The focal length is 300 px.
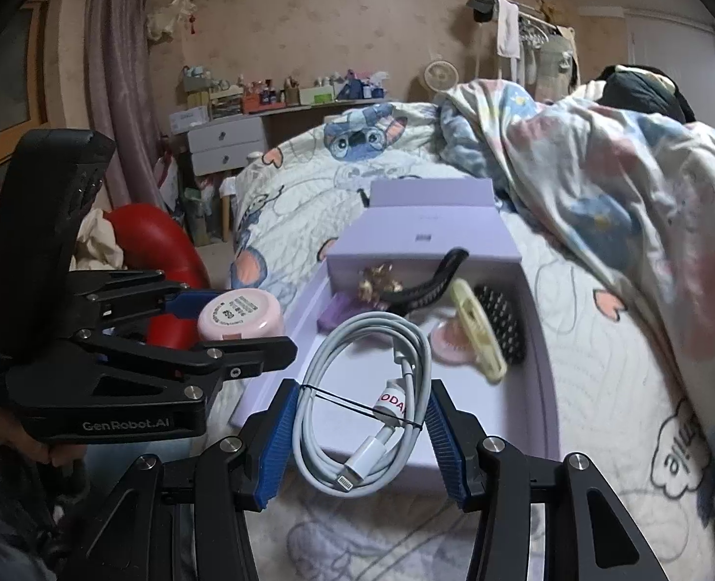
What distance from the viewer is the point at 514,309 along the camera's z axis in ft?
0.918

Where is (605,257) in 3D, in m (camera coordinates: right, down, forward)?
(0.350, -0.053, 0.318)

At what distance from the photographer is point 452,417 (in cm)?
8.8

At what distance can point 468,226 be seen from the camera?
371 mm

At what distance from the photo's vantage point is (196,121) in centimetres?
123.5

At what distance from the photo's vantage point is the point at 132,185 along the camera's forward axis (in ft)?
3.468

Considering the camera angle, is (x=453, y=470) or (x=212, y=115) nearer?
(x=453, y=470)

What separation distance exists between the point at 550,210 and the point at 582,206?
0.060m

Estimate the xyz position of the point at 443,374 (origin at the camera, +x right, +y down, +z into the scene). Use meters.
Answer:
(0.077, 0.075, 0.255)

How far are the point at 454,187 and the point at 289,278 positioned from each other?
322 millimetres

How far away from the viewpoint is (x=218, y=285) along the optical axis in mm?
1296

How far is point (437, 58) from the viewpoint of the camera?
1.511 metres

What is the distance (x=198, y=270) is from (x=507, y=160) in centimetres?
86.7

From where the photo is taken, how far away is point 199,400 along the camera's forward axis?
0.086m

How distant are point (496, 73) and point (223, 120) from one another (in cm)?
153.2

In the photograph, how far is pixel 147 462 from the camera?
59 mm

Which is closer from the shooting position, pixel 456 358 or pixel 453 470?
pixel 453 470

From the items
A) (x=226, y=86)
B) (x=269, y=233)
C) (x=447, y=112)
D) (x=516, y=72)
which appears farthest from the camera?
(x=226, y=86)

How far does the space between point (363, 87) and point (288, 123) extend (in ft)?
1.565

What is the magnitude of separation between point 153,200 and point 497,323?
1496 millimetres

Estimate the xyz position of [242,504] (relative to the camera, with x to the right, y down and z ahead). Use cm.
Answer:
(-3.0, 5.5, 5.9)

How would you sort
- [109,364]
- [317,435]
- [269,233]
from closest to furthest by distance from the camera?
[109,364] < [317,435] < [269,233]

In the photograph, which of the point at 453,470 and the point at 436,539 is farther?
the point at 436,539
